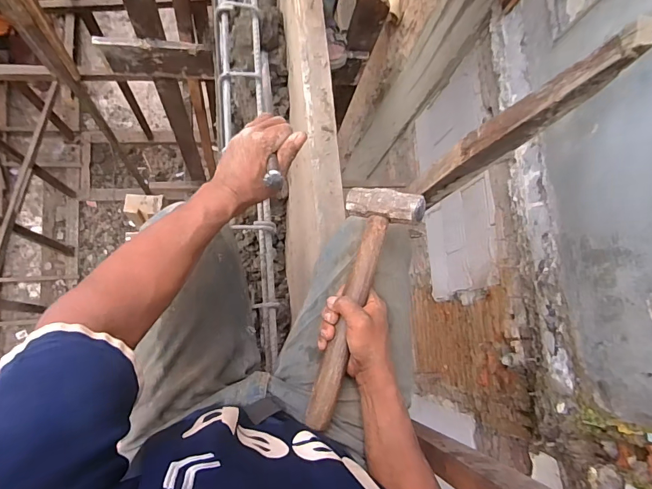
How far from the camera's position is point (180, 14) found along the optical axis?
1.695m

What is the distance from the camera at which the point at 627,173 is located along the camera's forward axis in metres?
1.097

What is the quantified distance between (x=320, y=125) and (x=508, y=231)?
114.3 cm

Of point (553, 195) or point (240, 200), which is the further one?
point (553, 195)

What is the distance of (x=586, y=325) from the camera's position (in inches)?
47.21

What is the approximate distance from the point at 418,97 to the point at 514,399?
1.675 meters

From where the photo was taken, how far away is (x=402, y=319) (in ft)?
1.832

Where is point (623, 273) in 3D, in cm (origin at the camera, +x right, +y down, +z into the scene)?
(77.4, 8.2, 110.0)

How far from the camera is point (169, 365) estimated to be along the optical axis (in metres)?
0.494

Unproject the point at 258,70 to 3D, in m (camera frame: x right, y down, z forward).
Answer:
(-0.123, -0.309, 0.737)

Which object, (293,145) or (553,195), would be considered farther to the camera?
(553,195)

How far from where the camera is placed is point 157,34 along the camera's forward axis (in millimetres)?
1097

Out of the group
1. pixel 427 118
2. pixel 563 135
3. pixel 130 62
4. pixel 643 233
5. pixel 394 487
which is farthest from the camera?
pixel 427 118

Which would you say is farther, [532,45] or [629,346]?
[532,45]

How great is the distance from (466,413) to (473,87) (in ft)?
4.895

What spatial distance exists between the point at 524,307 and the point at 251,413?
4.304ft

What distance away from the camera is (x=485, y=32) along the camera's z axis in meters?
1.775

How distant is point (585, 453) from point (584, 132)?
91.3cm

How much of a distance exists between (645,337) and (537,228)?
0.482 metres

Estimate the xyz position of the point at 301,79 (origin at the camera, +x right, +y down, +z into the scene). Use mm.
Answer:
(-46, -290, 735)

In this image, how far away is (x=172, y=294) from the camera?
405mm

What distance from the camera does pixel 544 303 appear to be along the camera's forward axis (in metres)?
1.363

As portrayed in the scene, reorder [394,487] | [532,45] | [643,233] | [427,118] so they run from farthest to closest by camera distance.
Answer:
[427,118] > [532,45] > [643,233] > [394,487]
